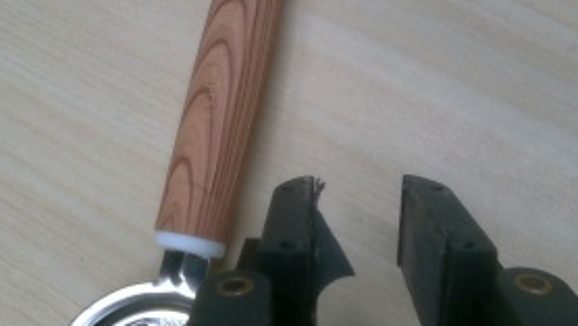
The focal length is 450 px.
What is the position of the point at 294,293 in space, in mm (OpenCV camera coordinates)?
(1, 22, 75)

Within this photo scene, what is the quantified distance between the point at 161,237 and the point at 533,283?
9.7 centimetres

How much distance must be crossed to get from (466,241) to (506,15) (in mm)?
104

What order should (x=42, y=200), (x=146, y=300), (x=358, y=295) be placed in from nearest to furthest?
(x=146, y=300) → (x=358, y=295) → (x=42, y=200)

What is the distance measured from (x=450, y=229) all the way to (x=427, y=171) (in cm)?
6.5

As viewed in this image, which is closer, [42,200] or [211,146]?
[211,146]

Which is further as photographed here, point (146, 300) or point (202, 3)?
point (202, 3)

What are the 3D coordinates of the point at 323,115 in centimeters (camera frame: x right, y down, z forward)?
(1.1, -1.5, 14.8)

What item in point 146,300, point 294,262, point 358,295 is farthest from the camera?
point 358,295

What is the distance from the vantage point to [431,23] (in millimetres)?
149

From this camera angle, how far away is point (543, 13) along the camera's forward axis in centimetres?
14.3

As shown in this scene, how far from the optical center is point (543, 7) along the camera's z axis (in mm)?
143

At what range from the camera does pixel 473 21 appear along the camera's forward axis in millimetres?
146

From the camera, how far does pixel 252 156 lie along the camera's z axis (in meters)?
0.149

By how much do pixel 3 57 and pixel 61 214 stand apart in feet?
0.215

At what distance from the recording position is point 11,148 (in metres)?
0.165

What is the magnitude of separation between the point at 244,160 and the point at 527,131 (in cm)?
8.8

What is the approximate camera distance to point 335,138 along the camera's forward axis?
0.146 m

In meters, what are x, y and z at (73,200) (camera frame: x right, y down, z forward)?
(-0.073, 0.013, 0.157)

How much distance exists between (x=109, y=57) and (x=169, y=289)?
95 millimetres

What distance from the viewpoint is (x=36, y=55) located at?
6.77 inches

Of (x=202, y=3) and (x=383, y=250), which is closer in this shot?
(x=383, y=250)

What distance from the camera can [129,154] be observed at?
0.514 feet
